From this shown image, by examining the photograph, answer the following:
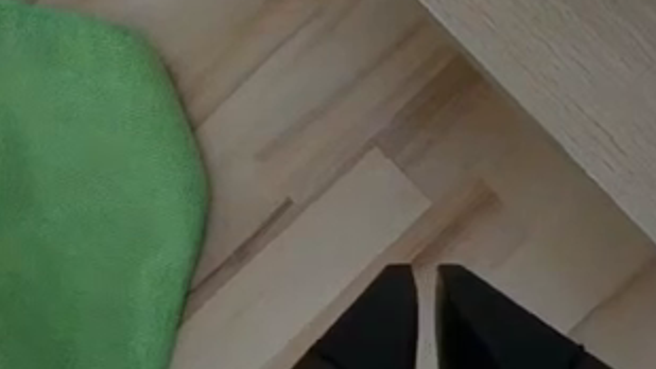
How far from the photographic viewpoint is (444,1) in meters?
0.204

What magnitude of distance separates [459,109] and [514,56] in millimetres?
146

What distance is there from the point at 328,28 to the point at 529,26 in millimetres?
169

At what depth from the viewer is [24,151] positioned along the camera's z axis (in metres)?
0.364

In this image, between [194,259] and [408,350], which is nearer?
[408,350]

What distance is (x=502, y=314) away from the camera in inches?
3.30

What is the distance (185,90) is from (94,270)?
10.3cm

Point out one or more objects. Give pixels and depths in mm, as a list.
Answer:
- shelf [595, 51]: 198 mm

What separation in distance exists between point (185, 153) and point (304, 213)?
0.067 m

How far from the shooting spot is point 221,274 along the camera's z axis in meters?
0.357

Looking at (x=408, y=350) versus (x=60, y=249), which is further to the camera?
(x=60, y=249)

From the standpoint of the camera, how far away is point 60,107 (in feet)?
1.195

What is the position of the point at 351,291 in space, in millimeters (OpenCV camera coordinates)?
(12, 54, 348)

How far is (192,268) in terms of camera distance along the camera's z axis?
35.3cm

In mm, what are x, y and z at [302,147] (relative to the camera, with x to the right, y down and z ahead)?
(-12, -19, 355)

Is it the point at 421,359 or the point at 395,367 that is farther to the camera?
the point at 421,359

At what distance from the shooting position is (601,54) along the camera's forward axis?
7.77 inches

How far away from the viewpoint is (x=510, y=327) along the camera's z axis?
0.079 metres
